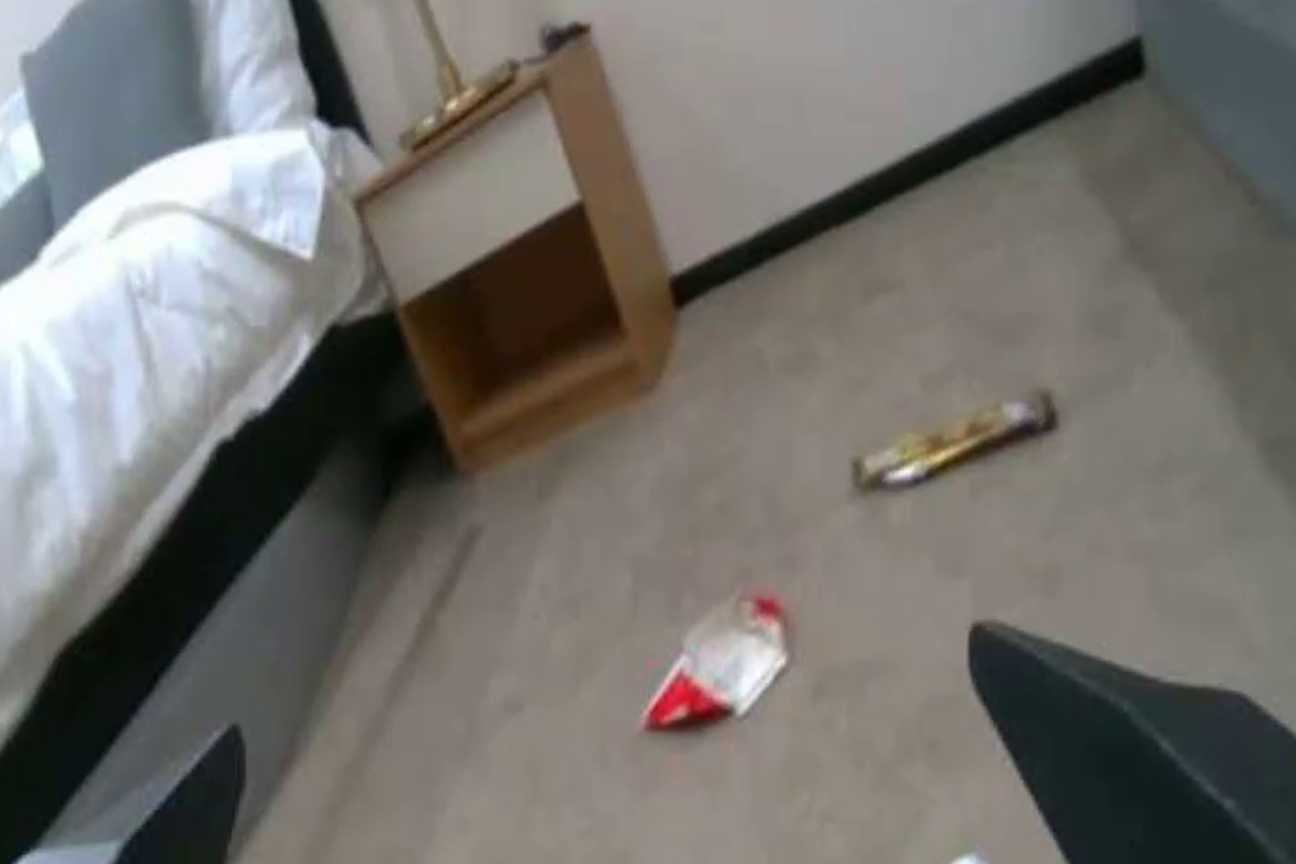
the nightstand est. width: 0.48 metres
